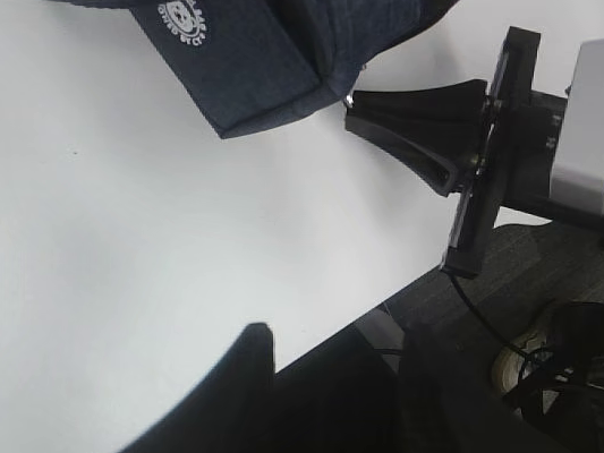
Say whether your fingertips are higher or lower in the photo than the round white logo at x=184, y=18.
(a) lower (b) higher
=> (a) lower
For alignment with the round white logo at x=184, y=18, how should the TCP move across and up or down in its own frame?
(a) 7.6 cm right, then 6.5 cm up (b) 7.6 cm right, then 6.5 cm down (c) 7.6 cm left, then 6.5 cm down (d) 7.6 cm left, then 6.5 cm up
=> (d) 7.6 cm left, then 6.5 cm up
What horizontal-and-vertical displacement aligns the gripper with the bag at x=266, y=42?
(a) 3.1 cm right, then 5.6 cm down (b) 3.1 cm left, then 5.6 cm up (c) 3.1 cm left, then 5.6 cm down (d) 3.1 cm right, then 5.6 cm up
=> (b) 3.1 cm left, then 5.6 cm up
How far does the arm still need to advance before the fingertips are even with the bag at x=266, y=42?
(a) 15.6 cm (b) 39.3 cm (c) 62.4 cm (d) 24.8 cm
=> (a) 15.6 cm
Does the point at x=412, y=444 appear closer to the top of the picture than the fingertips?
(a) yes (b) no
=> (b) no
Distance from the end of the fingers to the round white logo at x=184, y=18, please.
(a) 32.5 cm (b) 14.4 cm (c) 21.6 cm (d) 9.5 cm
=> (c) 21.6 cm
